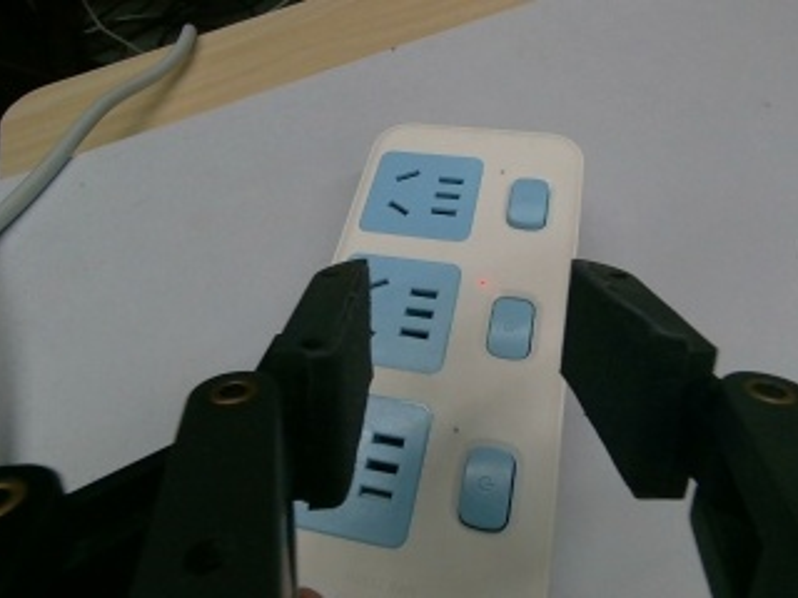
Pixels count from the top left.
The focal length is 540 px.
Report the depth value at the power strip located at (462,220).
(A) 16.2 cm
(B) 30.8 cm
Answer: (A)
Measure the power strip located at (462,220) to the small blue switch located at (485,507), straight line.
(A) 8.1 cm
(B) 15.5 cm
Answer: (A)
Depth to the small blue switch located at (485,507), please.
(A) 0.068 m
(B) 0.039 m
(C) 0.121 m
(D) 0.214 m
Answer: (C)
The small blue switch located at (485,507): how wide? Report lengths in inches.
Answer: 0.4 in
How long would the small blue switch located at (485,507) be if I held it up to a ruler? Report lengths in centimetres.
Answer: 1.8 cm
